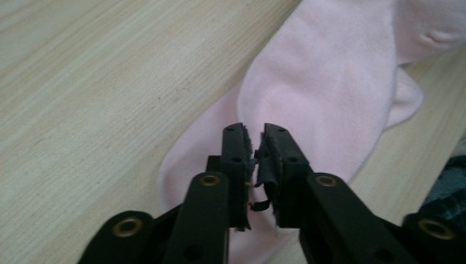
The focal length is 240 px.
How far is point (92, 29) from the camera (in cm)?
14.9
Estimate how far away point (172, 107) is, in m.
0.139
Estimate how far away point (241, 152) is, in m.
0.081
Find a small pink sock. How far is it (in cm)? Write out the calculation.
Pixel: (325, 86)
Edges: (246, 73), (356, 172)
Span in pixels = √((356 − 246)² + (172 − 73)²) = 148 px
True span ≈ 7.1 cm
Distance = focal length × true span ÷ span in pixels = 240 × 7.1 ÷ 148 = 11.5 cm
